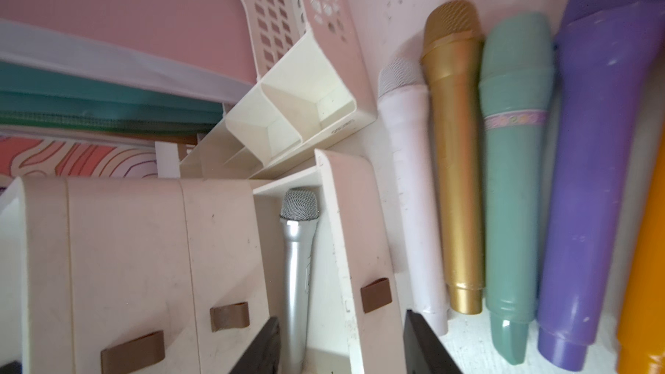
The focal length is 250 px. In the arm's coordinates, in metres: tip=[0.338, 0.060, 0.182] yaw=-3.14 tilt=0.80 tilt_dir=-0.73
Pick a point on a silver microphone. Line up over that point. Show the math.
Silver microphone: pixel (298, 274)
Spot straight below the gripper: (448, 259)
Offset right in the picture ≈ -0.185 m
Offset up in the picture ≈ -0.044 m
Picture right, in the arm's axes = (cos(yaw), sin(yaw)) = (cos(-3.14), sin(-3.14)) = (-1.000, -0.002)
Picture up, in the arm's axes = (-sin(yaw), cos(yaw)) = (0.002, -1.000)
Move = offset right * picture right + offset up * picture up = -0.185 * (-1.000, -0.002) + (-0.044) * (0.002, -1.000) = (0.185, 0.044) m
Goal = tip + move = (0.338, 0.060) + (0.185, 0.044) = (0.523, 0.104) m
Length of the move = sqrt(0.185^2 + 0.044^2) = 0.190 m
Lined up to begin with (within 0.02 m)? 0.190 >= 0.02, so no
